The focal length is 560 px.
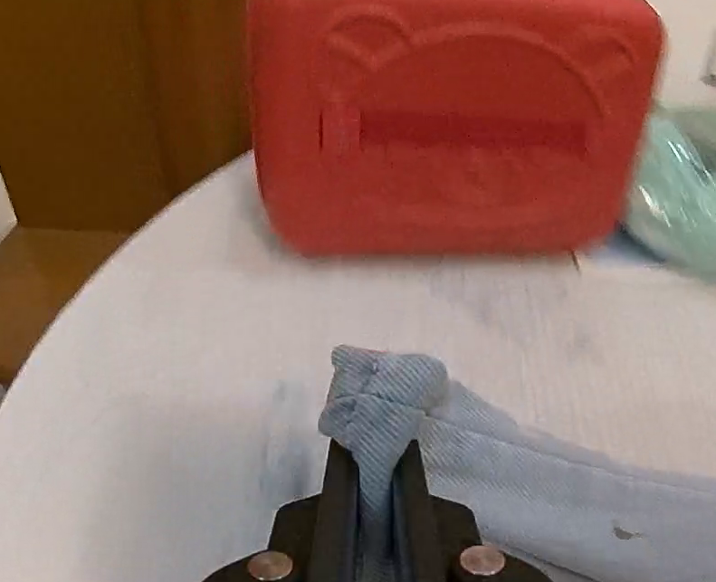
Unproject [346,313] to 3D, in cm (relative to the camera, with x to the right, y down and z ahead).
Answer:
(-0.9, 1.7, 41.8)

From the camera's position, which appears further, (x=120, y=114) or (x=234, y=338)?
(x=120, y=114)

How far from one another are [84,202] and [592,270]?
28.62 inches

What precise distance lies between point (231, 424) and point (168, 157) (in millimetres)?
518

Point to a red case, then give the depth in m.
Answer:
(454,97), 0.350 m

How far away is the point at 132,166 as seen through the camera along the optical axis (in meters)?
0.754

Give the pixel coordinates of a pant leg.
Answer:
(383,395)

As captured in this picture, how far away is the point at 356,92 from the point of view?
34.3 cm

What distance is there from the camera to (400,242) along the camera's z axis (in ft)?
1.424

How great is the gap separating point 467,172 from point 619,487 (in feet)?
0.873

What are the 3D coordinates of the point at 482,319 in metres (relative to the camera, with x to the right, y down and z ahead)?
(0.094, 0.022, 0.417)

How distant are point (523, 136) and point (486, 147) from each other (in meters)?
0.028

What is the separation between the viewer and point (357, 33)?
0.317m

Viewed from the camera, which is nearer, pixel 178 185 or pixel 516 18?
pixel 516 18

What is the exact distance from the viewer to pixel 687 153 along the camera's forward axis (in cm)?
43.6

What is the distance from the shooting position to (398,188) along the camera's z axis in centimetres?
39.7

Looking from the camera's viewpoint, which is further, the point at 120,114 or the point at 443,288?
the point at 120,114

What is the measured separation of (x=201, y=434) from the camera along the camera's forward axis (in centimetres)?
33.6

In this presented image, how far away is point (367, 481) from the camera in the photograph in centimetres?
10.4
